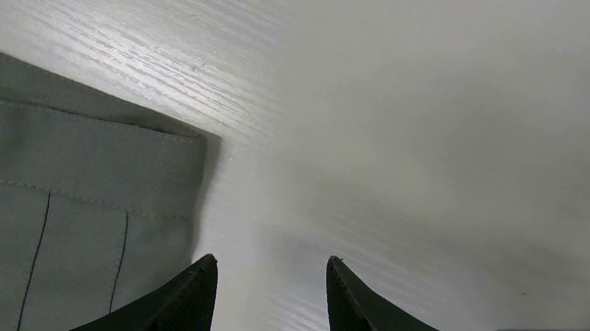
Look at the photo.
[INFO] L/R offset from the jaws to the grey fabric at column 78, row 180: Left 94 millimeters.
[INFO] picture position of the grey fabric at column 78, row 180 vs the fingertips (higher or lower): Higher.
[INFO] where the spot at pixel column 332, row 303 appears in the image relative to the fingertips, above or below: Below.
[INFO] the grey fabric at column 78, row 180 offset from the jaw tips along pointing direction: 53 millimeters.
